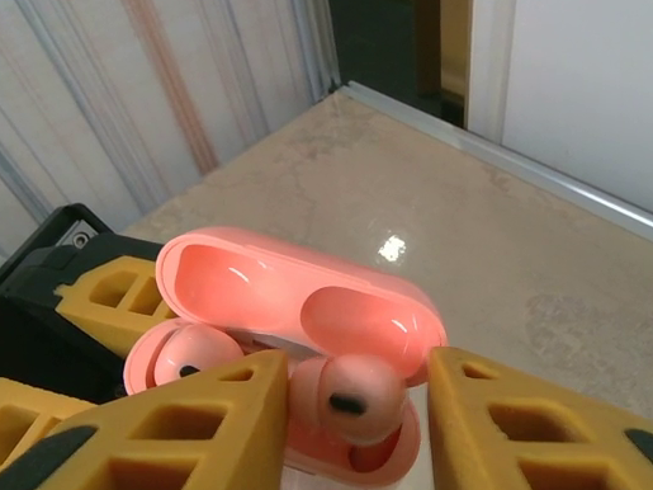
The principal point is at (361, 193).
> In the camera frame (x forward, y left, z up), what are the coordinates of the small pink earbud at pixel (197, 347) if the origin is placed at the point where the gripper's fingertips meet? Use centimeters.
(0.0, 3.2, 0.6)
